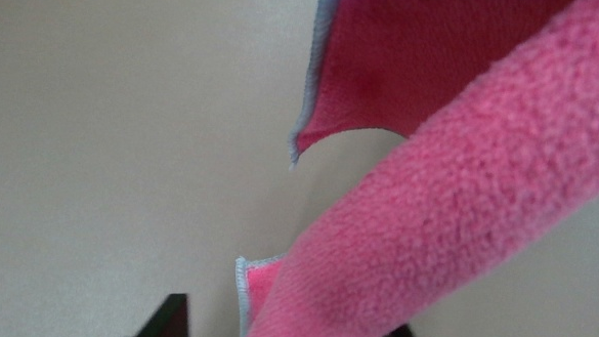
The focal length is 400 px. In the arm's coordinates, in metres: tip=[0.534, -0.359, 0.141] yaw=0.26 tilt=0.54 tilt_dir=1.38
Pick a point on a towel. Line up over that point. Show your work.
Towel: at (474, 29)
Where the gripper would land: (283, 309)
Offset right in the picture ≈ 0.044 m
Offset up in the picture ≈ 0.081 m
Picture right, in the arm's axes = (cos(yaw), sin(yaw)) = (cos(0.26), sin(0.26)) = (0.966, 0.257)
Picture up, in the arm's axes = (-sin(yaw), cos(yaw)) = (-0.257, 0.966)
Move = offset right × picture right + offset up × picture up = 0.044 × (0.966, 0.257) + 0.081 × (-0.257, 0.966) = (0.022, 0.090) m
New position = tip + move = (0.534, -0.359) + (0.022, 0.090) = (0.556, -0.269) m
Distance to move = √(0.022² + 0.090²) = 0.093 m
Lined up to begin with (within 0.02 m)? 0.093 ≥ 0.02, so no
